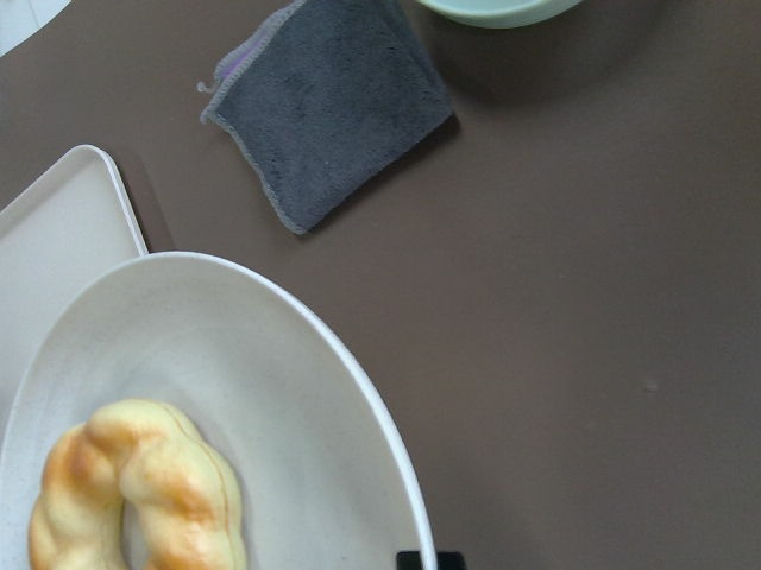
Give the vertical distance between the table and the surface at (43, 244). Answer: 0.0cm
